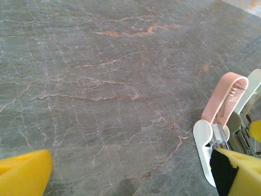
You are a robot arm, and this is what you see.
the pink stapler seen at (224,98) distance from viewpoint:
15.6 centimetres
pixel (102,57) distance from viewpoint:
19.2 centimetres
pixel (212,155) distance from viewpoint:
9.2 centimetres
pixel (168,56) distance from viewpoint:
24.6 centimetres
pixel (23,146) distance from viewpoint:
11.7 centimetres
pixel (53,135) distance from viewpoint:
12.8 centimetres
